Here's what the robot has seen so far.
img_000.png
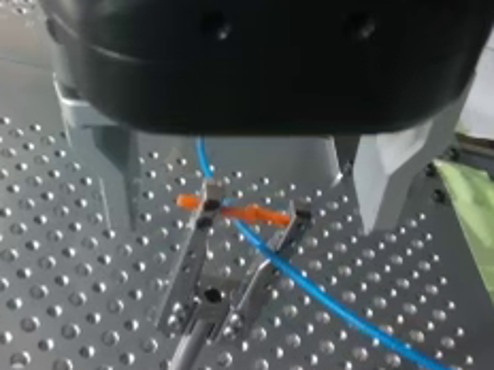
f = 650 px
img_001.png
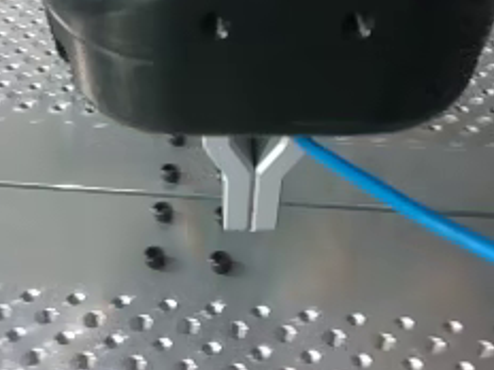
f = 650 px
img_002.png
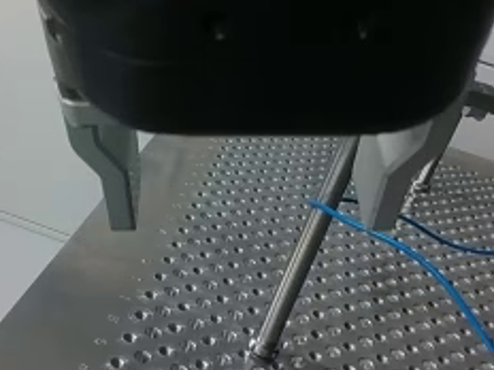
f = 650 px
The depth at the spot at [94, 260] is 0.385 m.
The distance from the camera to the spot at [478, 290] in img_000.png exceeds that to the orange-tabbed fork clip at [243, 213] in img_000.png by 0.263 m.
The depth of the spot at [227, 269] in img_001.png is 0.292 m.
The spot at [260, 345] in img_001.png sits 0.265 m from the camera.
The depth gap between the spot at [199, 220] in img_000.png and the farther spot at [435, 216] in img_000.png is 0.308 m.
